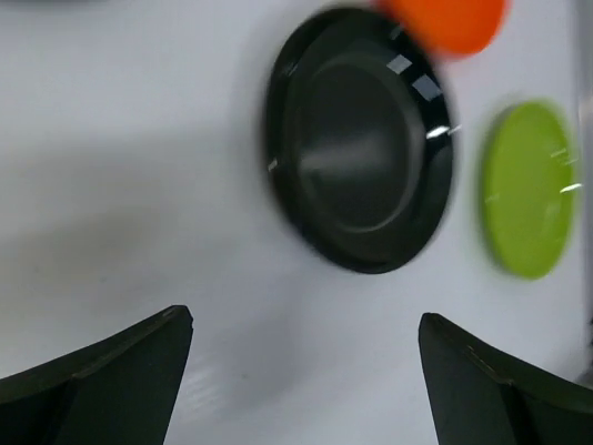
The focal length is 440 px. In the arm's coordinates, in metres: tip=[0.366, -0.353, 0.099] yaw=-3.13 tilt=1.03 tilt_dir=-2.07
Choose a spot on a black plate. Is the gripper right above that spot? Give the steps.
Black plate: at (358, 128)
Where the gripper would land: (209, 300)
Gap right in the image ≈ 0.085 m
Gap up in the image ≈ 0.094 m
Image right, in the arm's axes = (cos(yaw), sin(yaw)) = (cos(-3.13), sin(-3.13)) = (-1.000, -0.012)
Image up, in the arm's axes = (-sin(yaw), cos(yaw)) = (0.012, -1.000)
Move = gap right · image right + gap up · image up = 0.085 · (-1.000, -0.012) + 0.094 · (0.012, -1.000) = (-0.084, -0.095) m
New position = tip + move = (0.366, -0.353) + (-0.084, -0.095) = (0.282, -0.448) m
Length of the move = √((-0.084)² + (-0.095)²) = 0.127 m
Lined up (within 0.02 m)? 0.127 ≥ 0.02, so no
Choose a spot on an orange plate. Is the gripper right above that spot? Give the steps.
Orange plate: at (449, 27)
Where the gripper would land: (209, 300)
Gap right in the image ≈ 0.160 m
Gap up in the image ≈ 0.172 m
Image right, in the arm's axes = (cos(yaw), sin(yaw)) = (cos(-3.13), sin(-3.13)) = (-1.000, -0.012)
Image up, in the arm's axes = (-sin(yaw), cos(yaw)) = (0.012, -1.000)
Move = gap right · image right + gap up · image up = 0.160 · (-1.000, -0.012) + 0.172 · (0.012, -1.000) = (-0.158, -0.174) m
New position = tip + move = (0.366, -0.353) + (-0.158, -0.174) = (0.208, -0.527) m
Length of the move = √((-0.158)² + (-0.174)²) = 0.235 m
Lined up (within 0.02 m)? 0.235 ≥ 0.02, so no
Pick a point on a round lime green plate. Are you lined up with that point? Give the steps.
Round lime green plate: at (531, 188)
Where the gripper would land: (209, 300)
Gap right in the image ≈ 0.285 m
Gap up in the image ≈ 0.080 m
Image right, in the arm's axes = (cos(yaw), sin(yaw)) = (cos(-3.13), sin(-3.13)) = (-1.000, -0.012)
Image up, in the arm's axes = (-sin(yaw), cos(yaw)) = (0.012, -1.000)
Move = gap right · image right + gap up · image up = 0.285 · (-1.000, -0.012) + 0.080 · (0.012, -1.000) = (-0.284, -0.083) m
New position = tip + move = (0.366, -0.353) + (-0.284, -0.083) = (0.082, -0.436) m
Length of the move = √((-0.284)² + (-0.083)²) = 0.296 m
Lined up (within 0.02 m)? 0.296 ≥ 0.02, so no
